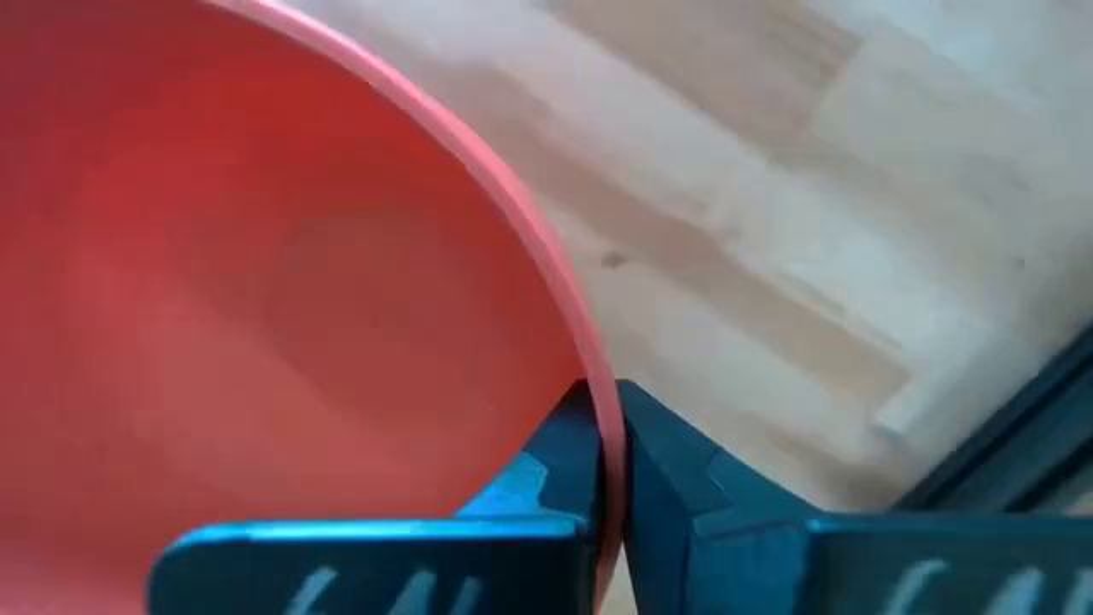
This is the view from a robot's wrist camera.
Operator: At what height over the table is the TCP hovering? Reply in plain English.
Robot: I'd estimate 2.8in.
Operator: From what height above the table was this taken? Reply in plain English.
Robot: The camera is at 6.8in.
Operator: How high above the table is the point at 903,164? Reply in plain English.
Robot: It's 0.0in up.
